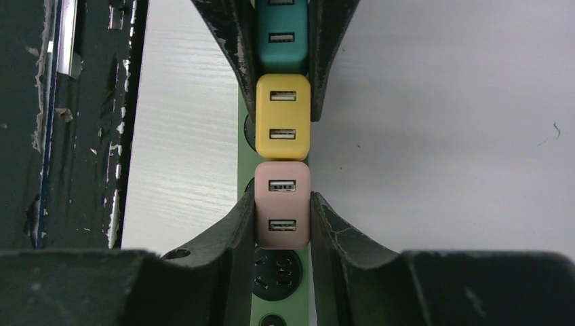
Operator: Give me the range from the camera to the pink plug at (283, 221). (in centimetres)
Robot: approximately 13.2 cm
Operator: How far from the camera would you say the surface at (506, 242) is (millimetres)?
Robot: approximately 209 mm
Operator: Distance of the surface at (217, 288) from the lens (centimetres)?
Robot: approximately 5.8 cm
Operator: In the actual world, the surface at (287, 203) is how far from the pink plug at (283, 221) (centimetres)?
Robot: approximately 0.8 cm
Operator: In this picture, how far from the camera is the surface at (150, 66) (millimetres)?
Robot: approximately 224 mm
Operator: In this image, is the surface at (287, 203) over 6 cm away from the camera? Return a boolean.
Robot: true
